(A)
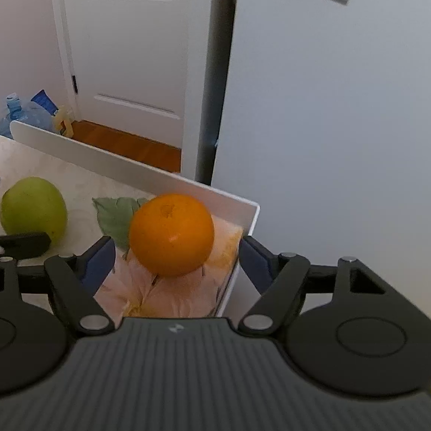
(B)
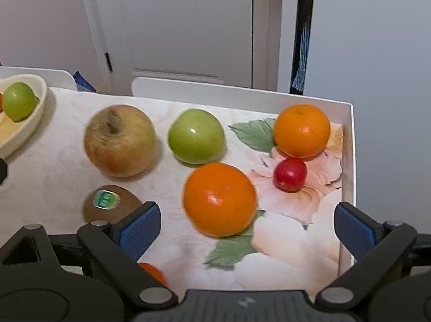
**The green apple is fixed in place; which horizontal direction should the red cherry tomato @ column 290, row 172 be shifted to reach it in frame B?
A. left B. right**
A

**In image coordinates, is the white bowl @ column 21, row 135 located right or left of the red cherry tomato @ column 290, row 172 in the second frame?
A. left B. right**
A

